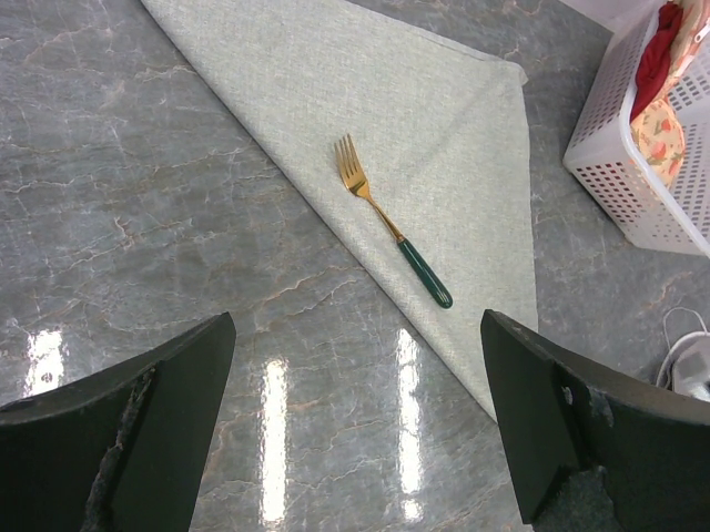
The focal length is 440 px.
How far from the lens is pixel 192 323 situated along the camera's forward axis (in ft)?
1.039

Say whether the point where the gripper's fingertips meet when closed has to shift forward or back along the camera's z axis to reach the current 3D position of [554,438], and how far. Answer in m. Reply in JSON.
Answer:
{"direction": "back", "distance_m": 0.056}

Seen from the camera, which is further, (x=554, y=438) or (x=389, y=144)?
(x=389, y=144)

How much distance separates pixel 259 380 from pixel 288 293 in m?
0.073

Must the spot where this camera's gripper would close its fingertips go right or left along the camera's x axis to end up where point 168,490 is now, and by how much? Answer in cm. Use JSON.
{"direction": "left", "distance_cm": 4.3}

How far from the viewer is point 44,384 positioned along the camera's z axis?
27.0 centimetres

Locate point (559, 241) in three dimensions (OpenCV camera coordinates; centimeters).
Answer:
(24.7, -3.3, 53.9)

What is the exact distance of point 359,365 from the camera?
38.1cm

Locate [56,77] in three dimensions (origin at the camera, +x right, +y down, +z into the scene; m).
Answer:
(-0.207, -0.129, 0.292)

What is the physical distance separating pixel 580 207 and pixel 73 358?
57.5 centimetres

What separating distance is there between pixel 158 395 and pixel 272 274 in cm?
25.9

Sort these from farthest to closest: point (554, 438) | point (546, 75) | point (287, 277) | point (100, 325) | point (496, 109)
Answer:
point (546, 75)
point (496, 109)
point (287, 277)
point (100, 325)
point (554, 438)

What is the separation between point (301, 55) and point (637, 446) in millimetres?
396

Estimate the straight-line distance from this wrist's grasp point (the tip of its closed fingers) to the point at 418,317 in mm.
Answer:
265

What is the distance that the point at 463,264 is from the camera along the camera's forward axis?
451 mm

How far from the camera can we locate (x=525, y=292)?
1.627 ft

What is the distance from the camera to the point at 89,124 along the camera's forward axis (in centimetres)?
29.8

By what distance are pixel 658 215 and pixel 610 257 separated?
9.5cm

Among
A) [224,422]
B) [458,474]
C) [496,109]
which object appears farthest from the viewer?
[496,109]

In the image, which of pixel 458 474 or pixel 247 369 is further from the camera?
pixel 458 474

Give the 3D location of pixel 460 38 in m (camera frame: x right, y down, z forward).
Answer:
(0.114, -0.263, 0.494)

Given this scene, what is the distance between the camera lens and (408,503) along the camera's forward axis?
389 mm

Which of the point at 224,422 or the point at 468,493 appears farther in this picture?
the point at 468,493

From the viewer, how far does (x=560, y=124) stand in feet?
1.867

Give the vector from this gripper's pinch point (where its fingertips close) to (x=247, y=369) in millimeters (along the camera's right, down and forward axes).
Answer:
(-85, 60, 183)

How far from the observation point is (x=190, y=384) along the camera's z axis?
0.368 feet

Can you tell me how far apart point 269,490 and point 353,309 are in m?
0.157
